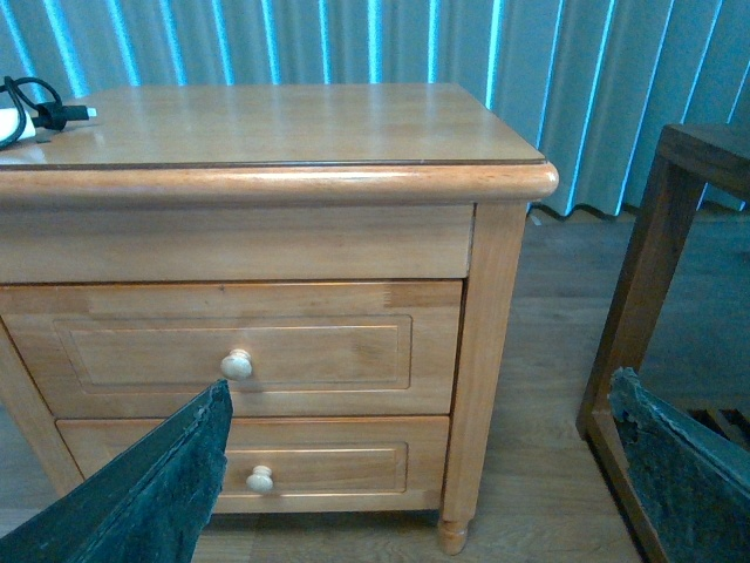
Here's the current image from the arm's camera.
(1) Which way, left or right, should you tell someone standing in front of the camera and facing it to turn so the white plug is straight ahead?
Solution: right
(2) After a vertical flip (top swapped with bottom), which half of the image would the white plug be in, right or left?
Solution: left
